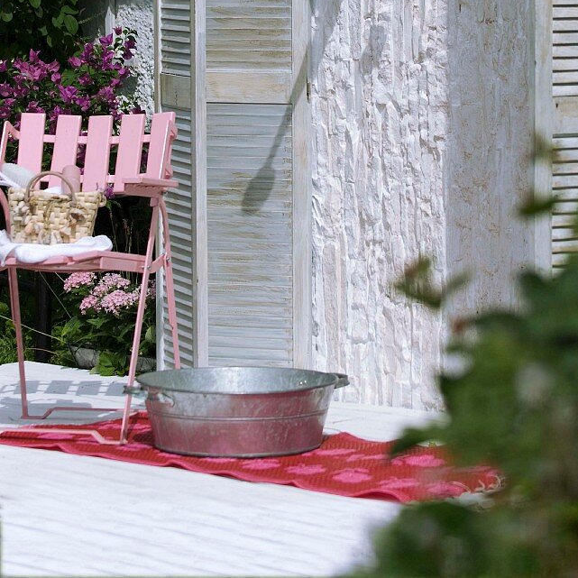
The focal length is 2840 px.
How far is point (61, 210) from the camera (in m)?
8.289
